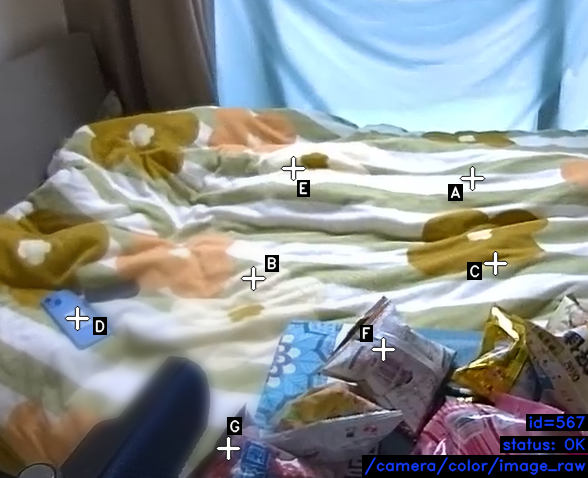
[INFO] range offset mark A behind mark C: 25.0 cm
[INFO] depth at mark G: 42.4 cm
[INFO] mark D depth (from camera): 100.6 cm
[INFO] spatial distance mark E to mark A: 44.2 cm
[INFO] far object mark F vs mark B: Mark B
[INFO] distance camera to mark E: 135.2 cm
